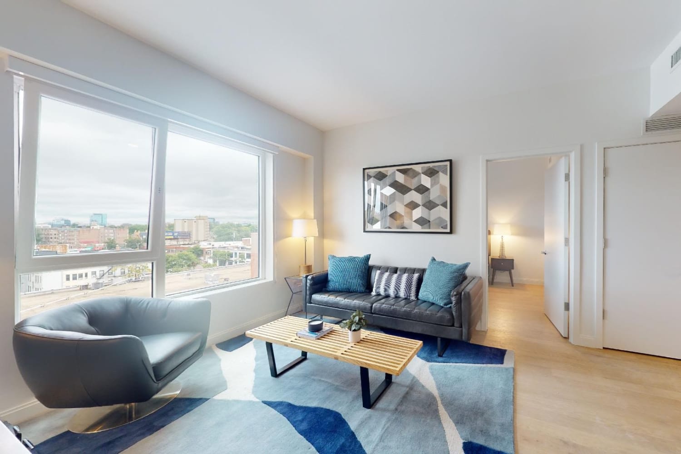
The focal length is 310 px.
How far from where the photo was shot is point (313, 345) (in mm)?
2295

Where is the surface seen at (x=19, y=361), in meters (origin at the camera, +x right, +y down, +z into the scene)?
(-1.82, 0.76, 1.73)

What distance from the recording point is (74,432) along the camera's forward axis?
73.3 inches

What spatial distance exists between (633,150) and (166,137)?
4463 mm

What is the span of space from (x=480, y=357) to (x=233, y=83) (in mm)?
3750

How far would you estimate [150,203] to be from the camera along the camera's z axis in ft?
9.07

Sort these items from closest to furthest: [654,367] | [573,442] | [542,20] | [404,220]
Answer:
[573,442] < [542,20] < [654,367] < [404,220]

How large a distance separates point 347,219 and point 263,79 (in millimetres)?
2210

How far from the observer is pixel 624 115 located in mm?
2986

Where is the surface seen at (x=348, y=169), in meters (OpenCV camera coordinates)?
(0.13, -0.86, 4.59)

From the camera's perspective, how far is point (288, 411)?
6.74ft

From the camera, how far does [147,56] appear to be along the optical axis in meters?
2.60

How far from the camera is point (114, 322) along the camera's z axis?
2.32m

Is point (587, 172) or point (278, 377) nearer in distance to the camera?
point (278, 377)

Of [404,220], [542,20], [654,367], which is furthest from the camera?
[404,220]

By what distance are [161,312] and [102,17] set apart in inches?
89.7

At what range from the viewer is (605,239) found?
10.0 ft

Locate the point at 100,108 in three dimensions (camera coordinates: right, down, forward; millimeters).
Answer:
(-1886, -933, 2398)

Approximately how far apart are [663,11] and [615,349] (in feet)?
9.59

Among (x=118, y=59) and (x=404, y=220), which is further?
(x=404, y=220)

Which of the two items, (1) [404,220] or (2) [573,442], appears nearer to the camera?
(2) [573,442]

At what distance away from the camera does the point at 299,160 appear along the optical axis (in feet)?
15.2

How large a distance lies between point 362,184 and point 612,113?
281 centimetres
